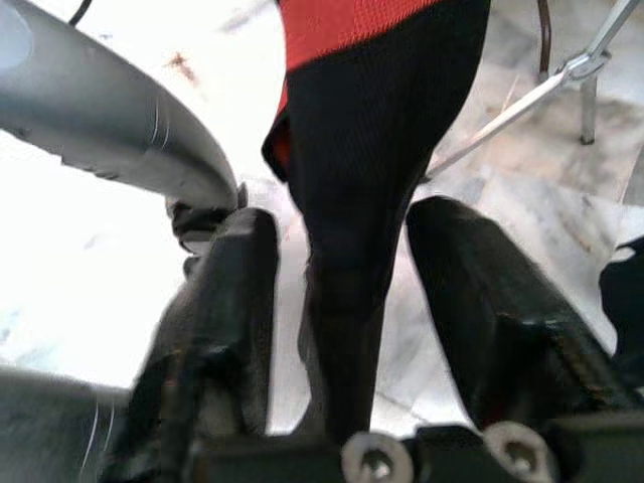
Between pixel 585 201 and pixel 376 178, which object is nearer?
pixel 376 178

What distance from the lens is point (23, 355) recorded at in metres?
0.866

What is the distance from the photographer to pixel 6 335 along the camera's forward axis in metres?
0.885

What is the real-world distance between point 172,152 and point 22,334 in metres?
0.807

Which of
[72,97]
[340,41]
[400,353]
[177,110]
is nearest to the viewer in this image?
[340,41]

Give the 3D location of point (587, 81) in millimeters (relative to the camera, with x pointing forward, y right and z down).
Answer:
(817, 534, -314)

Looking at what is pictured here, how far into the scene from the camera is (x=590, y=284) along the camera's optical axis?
2.917 feet

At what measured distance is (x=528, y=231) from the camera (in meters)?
0.923

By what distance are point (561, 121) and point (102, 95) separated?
3.546 ft

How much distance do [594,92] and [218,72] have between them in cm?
87.2

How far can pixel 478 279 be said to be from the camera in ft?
0.216

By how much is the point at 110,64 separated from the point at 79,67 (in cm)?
2.4

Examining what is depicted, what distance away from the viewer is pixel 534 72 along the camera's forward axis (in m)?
1.074

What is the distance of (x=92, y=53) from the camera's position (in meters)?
0.277

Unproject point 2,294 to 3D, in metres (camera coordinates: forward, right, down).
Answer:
(0.919, -0.727, 0.131)

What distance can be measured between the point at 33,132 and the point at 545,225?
3.172 feet

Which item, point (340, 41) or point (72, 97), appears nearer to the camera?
point (340, 41)

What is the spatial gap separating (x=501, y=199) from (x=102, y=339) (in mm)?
947

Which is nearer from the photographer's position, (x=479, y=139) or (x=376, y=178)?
(x=376, y=178)

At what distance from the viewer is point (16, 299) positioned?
0.911 metres

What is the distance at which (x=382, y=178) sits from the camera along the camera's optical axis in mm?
78

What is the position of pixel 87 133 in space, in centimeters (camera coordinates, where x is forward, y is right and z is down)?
(28.6, -16.6, -7.3)

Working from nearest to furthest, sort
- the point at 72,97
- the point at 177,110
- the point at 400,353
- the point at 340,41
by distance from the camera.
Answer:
the point at 340,41 → the point at 72,97 → the point at 177,110 → the point at 400,353
